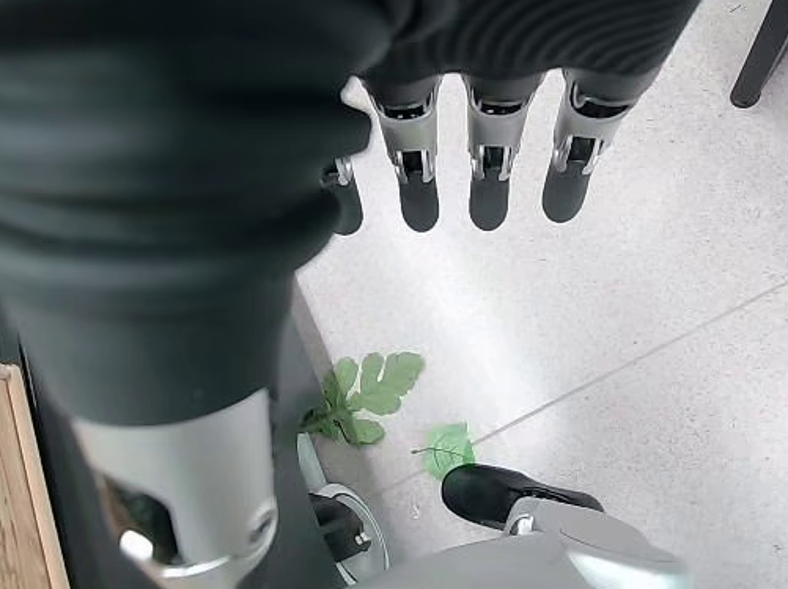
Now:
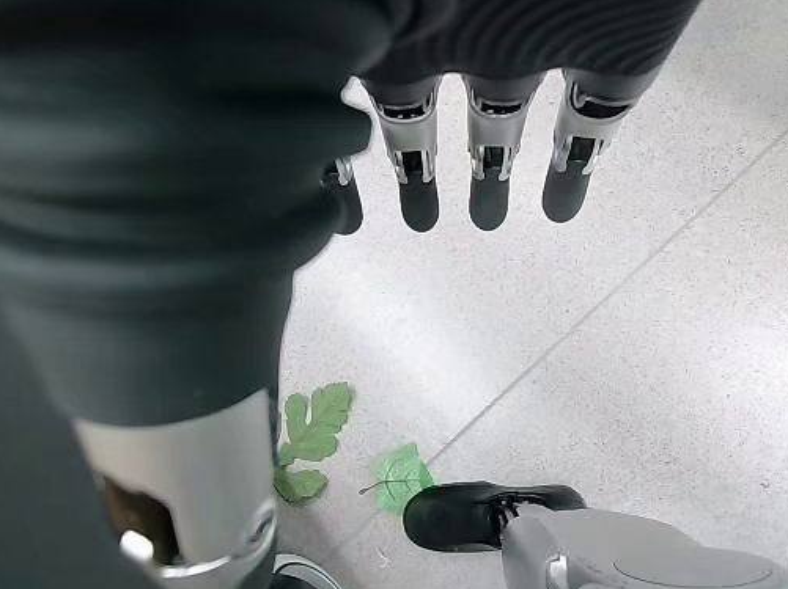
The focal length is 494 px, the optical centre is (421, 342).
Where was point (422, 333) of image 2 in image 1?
[496, 329]
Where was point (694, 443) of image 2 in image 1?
[721, 492]
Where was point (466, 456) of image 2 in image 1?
[508, 446]
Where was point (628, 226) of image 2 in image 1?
[716, 278]
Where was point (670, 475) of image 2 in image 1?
[690, 513]
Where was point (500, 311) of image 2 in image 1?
[573, 327]
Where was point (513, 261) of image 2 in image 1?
[597, 284]
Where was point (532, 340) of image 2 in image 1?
[595, 360]
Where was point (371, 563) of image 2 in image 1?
[405, 512]
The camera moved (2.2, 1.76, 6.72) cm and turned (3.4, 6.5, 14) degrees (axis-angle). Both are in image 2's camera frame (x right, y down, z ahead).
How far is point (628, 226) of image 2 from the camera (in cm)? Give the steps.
In image 1: (716, 278)
Lens distortion: small
Without the rotation = (716, 278) rotated by (-3.4, -6.5, -14) degrees = (624, 252)
Disparity in y = 252 - 226 = 26 px
Pixels from centre = 252 - 342 = -90 px
Depth = (focal length · move down - pixels from centre · move ahead) / disparity = (494 · 1.76 - (-90) · 6.72) / 26 = (869.44 - (-604.8)) / 26 = 1474.24 / 26 = 56.7 cm
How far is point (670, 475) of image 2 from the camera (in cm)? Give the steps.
In image 1: (690, 513)
Lens distortion: small
Without the rotation = (690, 513) rotated by (-3.4, -6.5, -14) degrees = (660, 474)
Disparity in x = 660 - 670 = -10 px
Pixels from centre = 660 - 421 = 239 px
Depth = (focal length · move right - pixels from centre · move ahead) / disparity = (494 · 2.2 - 239 · 6.72) / (-10) = (1086.8 - 1606.08) / (-10) = -519.28 / (-10) = 51.9 cm
